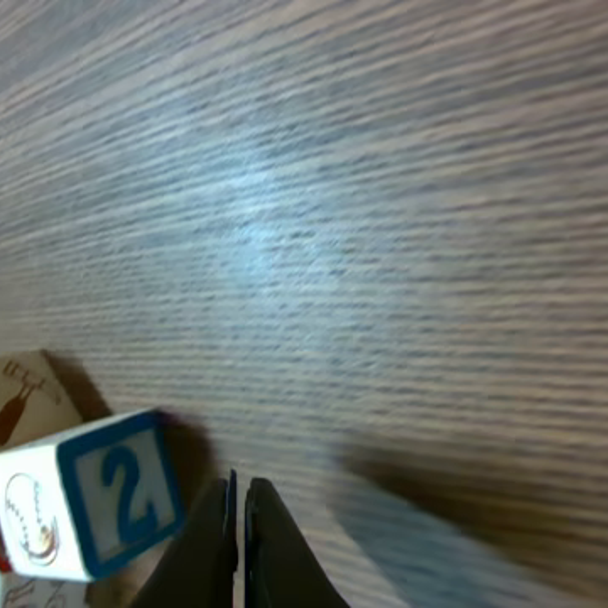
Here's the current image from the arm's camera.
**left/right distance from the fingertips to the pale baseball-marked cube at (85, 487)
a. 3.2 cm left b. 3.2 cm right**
a

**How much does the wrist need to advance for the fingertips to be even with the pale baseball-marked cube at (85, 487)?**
1.5 cm

